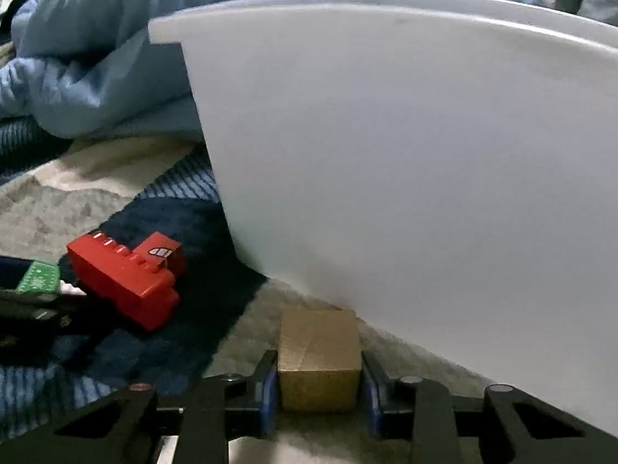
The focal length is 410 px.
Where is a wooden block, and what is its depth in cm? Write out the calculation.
Position in the image: (319, 345)
Edges: (317, 411), (321, 310)
Apparent span = sqrt((321 - 317)^2 + (411 - 310)^2) = 101 px
True span: about 3.5 cm
Distance = focal length * true span / apparent span = 410 * 3.5 / 101 = 14.2 cm
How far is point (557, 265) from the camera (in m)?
0.108
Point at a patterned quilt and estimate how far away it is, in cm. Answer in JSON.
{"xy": [16, 191], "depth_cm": 29.0}
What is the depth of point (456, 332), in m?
0.155
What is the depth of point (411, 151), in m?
0.116
